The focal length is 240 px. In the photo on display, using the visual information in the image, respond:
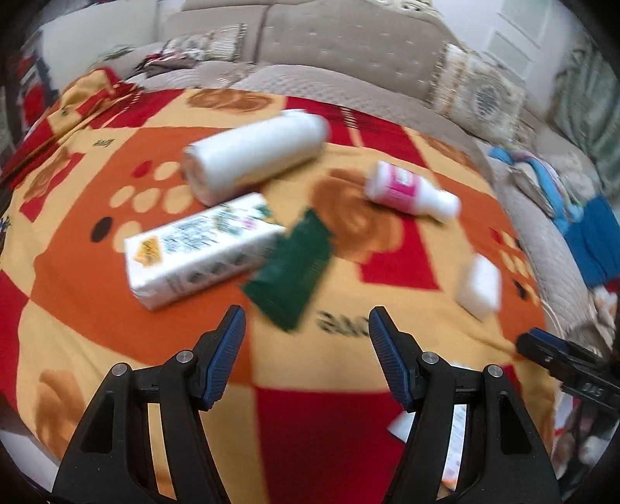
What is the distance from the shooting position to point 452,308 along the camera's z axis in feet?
0.658

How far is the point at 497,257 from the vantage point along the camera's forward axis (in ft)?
0.855

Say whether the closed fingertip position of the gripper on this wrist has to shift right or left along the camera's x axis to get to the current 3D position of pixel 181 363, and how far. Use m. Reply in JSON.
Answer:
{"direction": "left", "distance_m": 0.044}

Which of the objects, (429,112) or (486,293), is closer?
(486,293)

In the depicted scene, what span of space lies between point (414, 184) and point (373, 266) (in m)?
0.104

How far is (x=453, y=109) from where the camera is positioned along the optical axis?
1.022 meters

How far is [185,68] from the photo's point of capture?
2.812 ft

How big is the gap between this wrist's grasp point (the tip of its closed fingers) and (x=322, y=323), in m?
0.050

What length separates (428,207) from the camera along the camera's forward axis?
24.6 cm

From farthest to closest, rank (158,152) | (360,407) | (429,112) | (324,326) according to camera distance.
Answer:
(429,112)
(158,152)
(324,326)
(360,407)

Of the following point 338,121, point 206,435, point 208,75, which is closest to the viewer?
point 206,435

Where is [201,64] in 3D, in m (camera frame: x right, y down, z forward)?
(-0.587, -1.050, 0.918)

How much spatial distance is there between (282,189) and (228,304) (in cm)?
14.0

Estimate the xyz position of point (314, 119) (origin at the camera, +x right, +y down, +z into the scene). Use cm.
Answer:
(0.9, -15.8, 25.3)

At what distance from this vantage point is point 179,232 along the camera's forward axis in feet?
0.502

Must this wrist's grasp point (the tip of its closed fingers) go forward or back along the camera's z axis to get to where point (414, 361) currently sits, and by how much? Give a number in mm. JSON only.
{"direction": "back", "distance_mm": 56}

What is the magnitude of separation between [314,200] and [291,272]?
4.40 inches

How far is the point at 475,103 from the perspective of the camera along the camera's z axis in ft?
3.107

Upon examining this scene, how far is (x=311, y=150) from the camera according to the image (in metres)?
0.261

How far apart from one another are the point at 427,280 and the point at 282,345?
0.506 ft

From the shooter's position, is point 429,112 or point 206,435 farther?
point 429,112

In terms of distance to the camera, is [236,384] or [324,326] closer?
[236,384]

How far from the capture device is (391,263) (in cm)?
22.0

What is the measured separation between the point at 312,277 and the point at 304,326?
0.122 feet

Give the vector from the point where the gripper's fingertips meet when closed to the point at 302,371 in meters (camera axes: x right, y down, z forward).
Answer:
(-0.003, 0.047, 0.021)

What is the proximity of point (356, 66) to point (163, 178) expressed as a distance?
141.5 cm

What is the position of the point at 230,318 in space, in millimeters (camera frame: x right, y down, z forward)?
(-35, 30, 104)
